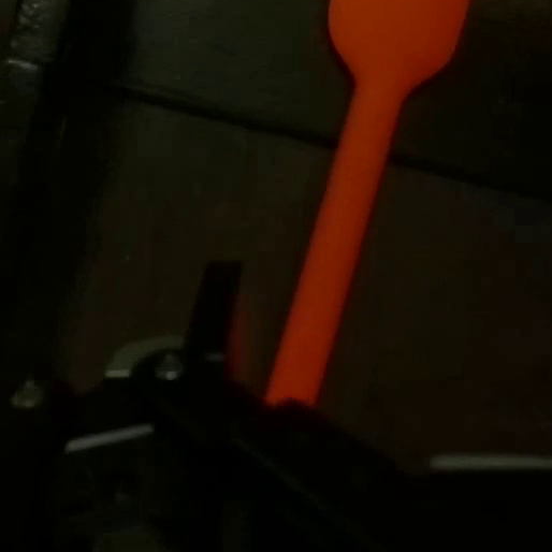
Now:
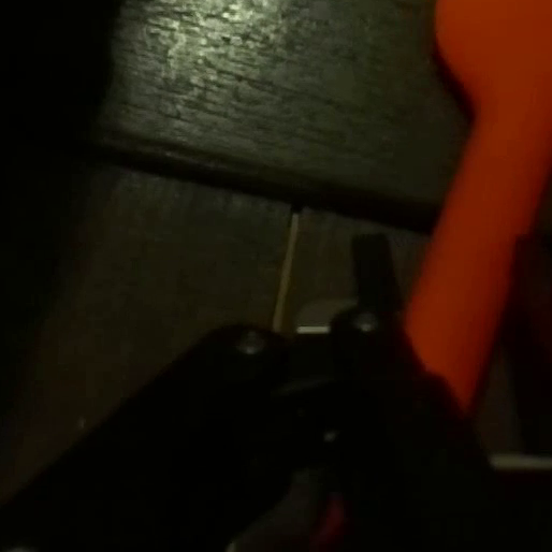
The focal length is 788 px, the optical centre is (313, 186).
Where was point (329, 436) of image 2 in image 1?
on the gripper
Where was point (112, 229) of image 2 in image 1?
[137, 142]
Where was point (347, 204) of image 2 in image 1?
[280, 129]
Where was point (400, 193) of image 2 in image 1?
[311, 123]
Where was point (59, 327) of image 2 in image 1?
[109, 202]
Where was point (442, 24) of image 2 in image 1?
[343, 19]
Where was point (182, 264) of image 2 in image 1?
[181, 165]
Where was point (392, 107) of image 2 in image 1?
[308, 67]
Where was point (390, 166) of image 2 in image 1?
[306, 106]
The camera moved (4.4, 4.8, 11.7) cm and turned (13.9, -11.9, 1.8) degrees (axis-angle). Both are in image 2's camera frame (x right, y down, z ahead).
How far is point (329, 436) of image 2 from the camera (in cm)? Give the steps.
Same point in image 1: it moves with the camera, so can't triangulate
Depth by eye: about 12.3 cm
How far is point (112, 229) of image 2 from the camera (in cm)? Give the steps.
Same point in image 1: (137, 142)
Lens distortion: small
With the camera's turn undone = (137, 142) rotated by (-13.9, 11.9, -1.8) degrees = (305, 337)
Parallax in x = 305 - 112 = 193 px
Pixels from centre = 305 - 313 = -8 px
Depth = (focal length * move right - pixels from centre * move ahead) / parallax = (788 * 4.4 - (-8) * 11.7) / 193 = (3467.2 - (-93.6)) / 193 = 3560.8 / 193 = 18.4 cm
